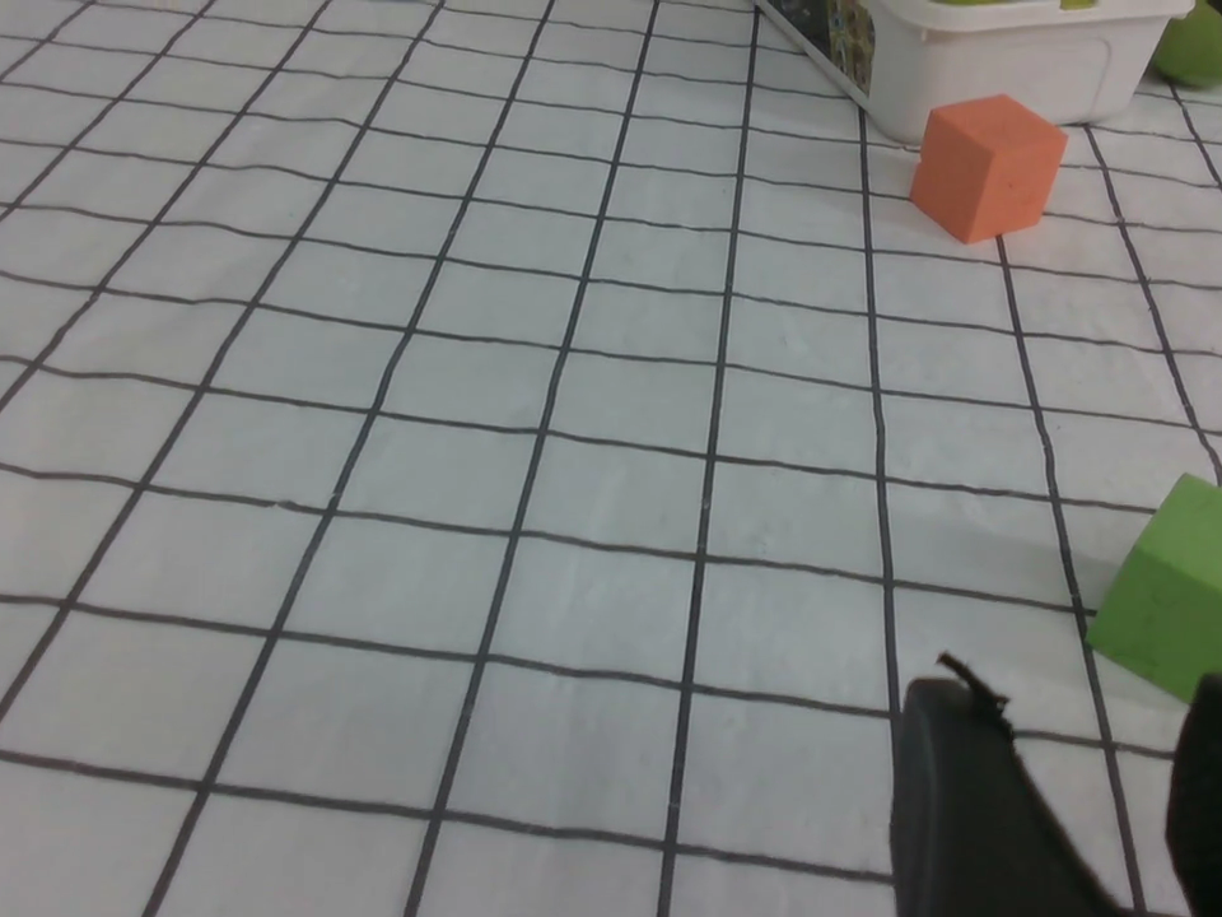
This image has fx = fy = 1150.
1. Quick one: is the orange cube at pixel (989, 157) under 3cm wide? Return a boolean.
False
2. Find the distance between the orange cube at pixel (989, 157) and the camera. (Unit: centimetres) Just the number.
39.1
